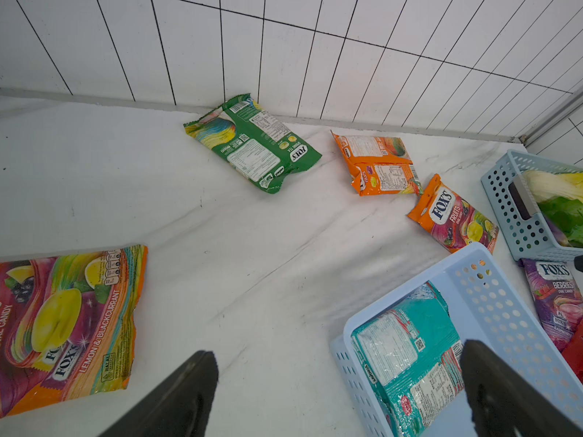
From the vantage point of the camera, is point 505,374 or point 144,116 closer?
point 505,374

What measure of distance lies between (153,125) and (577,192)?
799 millimetres

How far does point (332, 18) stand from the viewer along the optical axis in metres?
0.354

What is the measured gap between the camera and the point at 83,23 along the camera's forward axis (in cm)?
34.4

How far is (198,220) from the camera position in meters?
0.348

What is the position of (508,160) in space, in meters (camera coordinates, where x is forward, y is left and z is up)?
(0.443, -0.442, 0.112)

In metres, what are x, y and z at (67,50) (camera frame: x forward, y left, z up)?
(0.366, 0.287, 0.206)

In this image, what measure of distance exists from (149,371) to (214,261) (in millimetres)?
120

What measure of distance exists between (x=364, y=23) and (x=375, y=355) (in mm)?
440

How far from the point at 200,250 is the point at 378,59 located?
0.401 m

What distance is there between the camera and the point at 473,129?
1.979ft

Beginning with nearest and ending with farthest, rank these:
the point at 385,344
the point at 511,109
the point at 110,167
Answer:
the point at 385,344, the point at 110,167, the point at 511,109

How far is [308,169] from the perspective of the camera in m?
0.419

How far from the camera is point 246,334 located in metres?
0.297

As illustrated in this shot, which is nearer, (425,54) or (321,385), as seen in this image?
(321,385)

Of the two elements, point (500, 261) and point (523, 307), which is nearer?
point (523, 307)

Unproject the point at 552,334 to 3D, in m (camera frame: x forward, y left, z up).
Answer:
(0.356, -0.441, -0.184)

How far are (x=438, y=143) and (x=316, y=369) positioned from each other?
53.3 cm

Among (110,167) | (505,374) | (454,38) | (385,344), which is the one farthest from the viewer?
(454,38)

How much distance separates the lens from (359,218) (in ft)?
1.324

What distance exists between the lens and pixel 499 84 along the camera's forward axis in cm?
49.1

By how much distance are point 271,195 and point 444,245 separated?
12.25 inches

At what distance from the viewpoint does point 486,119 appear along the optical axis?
22.83 inches
